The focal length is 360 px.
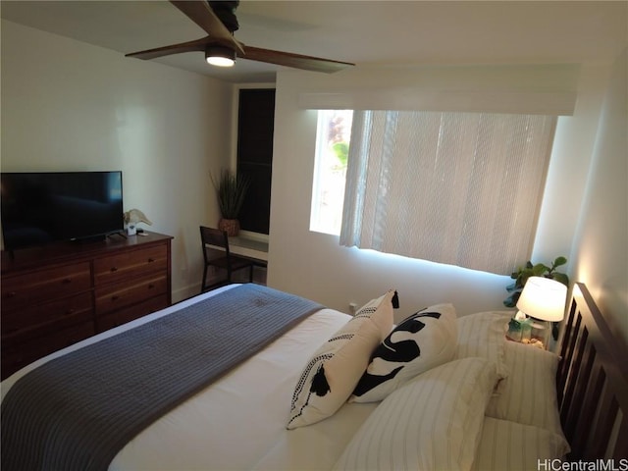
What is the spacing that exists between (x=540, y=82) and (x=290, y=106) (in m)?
1.95

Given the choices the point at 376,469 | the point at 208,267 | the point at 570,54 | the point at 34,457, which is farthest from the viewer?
the point at 208,267

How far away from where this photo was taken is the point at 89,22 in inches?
89.4

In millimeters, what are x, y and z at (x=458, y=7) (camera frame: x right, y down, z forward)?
(661, -1042, 1635)

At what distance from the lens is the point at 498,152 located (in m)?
2.54

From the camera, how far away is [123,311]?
9.71ft

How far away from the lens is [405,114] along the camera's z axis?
2.79m

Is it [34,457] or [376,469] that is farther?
[34,457]

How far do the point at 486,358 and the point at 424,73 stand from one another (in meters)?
2.11

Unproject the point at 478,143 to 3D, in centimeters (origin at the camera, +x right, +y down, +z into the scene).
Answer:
(119, -66, 258)

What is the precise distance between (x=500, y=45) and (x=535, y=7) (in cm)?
56

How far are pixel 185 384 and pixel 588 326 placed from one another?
1601 millimetres

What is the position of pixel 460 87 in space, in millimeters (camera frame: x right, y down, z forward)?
(1063, -1071, 2596)

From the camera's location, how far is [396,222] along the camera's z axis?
2.94 m

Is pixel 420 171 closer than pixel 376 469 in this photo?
No

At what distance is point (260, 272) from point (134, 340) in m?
2.62

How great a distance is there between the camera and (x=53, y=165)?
8.92 ft

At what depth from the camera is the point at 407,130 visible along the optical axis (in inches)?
110

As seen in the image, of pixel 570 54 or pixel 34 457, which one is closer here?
pixel 34 457

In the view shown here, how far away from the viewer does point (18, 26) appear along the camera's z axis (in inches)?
94.5

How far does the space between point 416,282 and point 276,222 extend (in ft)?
4.79

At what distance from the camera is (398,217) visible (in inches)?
115

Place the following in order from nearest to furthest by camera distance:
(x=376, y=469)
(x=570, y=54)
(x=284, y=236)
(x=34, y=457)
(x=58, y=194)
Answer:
(x=376, y=469) < (x=34, y=457) < (x=570, y=54) < (x=58, y=194) < (x=284, y=236)
